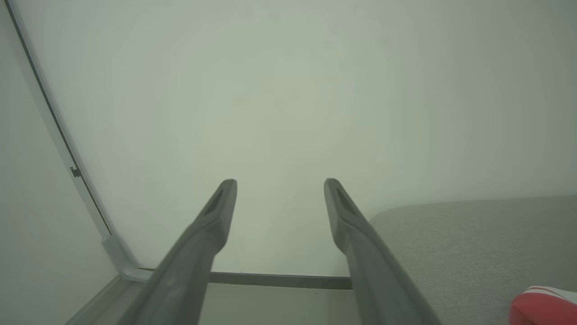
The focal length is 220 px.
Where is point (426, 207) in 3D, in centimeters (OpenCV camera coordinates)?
(29.9, 5.9, 47.2)

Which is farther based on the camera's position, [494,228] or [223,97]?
[223,97]

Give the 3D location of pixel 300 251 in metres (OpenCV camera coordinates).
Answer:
(0.034, 0.223, 0.683)

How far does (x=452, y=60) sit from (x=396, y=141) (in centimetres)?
18.3

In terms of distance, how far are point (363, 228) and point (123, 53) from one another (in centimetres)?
72.8

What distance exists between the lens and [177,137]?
61.5cm

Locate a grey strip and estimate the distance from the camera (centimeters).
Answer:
(54, 136), 64.7 centimeters

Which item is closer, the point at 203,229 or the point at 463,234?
the point at 203,229

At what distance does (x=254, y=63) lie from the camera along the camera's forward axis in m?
0.490

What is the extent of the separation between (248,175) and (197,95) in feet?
0.794

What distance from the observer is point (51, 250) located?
0.622 m

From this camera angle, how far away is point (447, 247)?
1.096 ft

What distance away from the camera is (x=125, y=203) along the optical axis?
762 millimetres

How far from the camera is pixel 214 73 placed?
51.7 centimetres

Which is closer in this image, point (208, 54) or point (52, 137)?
point (208, 54)

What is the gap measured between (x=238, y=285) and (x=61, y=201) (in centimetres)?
64.0

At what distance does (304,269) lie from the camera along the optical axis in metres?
0.709

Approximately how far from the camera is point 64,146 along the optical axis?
67.3cm
